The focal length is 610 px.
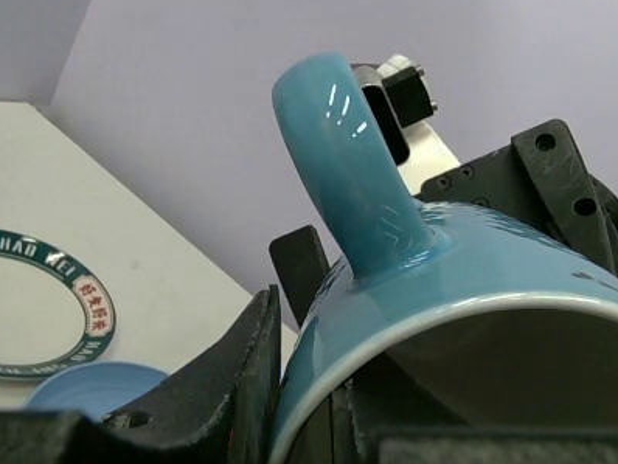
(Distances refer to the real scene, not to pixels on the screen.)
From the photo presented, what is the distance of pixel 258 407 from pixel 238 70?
0.796 meters

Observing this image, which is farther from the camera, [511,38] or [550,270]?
[511,38]

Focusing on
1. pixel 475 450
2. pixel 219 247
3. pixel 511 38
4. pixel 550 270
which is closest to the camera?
pixel 475 450

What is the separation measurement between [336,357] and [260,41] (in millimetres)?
786

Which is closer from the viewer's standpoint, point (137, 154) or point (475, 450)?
point (475, 450)

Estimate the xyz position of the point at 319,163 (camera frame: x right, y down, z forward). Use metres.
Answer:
(0.002, -0.012, 0.103)

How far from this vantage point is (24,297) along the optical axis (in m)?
0.600

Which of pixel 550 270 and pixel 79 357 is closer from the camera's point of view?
pixel 550 270

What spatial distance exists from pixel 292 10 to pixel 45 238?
0.420m

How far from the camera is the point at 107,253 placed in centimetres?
74.0

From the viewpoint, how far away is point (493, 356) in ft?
0.459

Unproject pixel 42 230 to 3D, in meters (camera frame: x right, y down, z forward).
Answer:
(-0.307, -0.002, 0.711)

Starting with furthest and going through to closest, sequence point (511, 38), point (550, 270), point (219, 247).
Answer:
point (219, 247) → point (511, 38) → point (550, 270)

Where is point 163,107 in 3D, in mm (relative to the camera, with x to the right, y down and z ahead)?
(-214, -184, 907)

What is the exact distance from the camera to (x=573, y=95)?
677mm

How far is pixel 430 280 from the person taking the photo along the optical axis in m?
0.095

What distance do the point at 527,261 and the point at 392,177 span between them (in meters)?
0.026

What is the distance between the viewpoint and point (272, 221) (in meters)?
0.859

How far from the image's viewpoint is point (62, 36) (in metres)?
0.931

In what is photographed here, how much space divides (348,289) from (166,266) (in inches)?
27.50

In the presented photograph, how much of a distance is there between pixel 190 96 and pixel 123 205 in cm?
18.3

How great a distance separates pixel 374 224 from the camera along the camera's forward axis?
10.3cm

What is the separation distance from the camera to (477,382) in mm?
142
